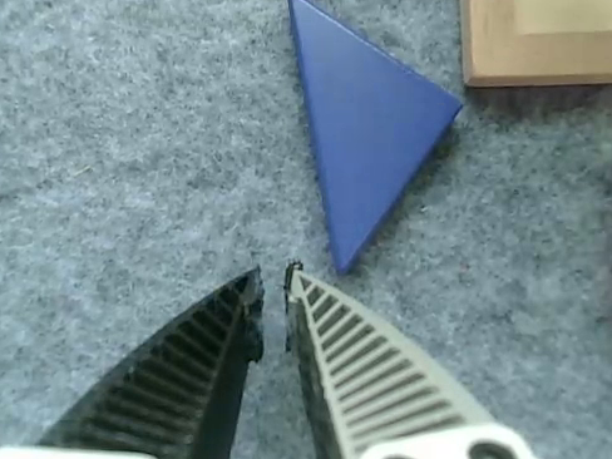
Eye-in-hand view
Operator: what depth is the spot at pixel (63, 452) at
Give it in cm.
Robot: 7.6
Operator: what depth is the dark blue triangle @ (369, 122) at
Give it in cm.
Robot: 12.5
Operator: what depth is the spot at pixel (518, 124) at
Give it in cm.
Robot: 13.4
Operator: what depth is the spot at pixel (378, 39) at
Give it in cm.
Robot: 13.5
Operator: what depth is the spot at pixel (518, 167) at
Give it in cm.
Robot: 13.3
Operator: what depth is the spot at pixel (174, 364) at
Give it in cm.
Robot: 9.8
